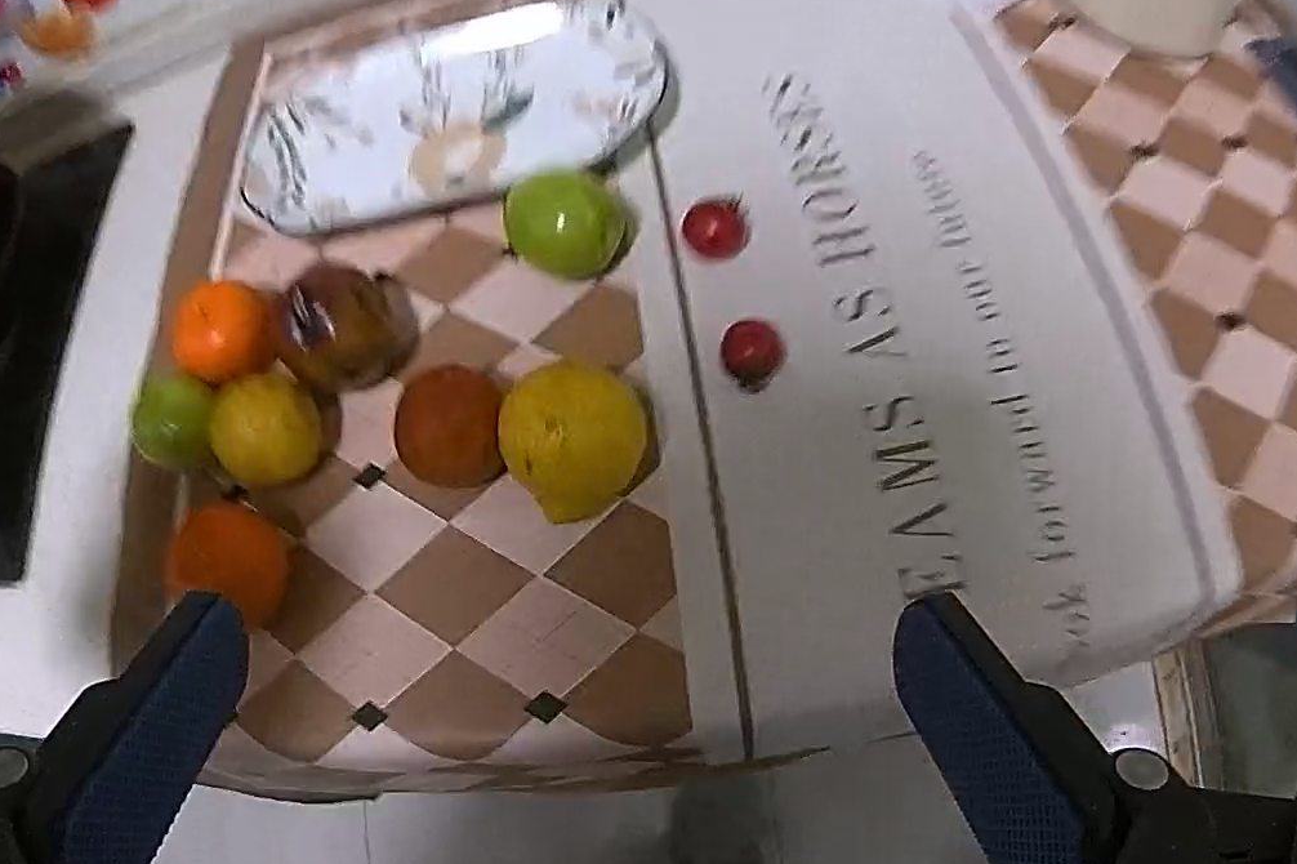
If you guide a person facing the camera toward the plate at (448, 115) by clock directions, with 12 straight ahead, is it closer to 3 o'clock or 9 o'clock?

3 o'clock

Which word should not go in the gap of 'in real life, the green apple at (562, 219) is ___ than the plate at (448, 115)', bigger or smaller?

bigger

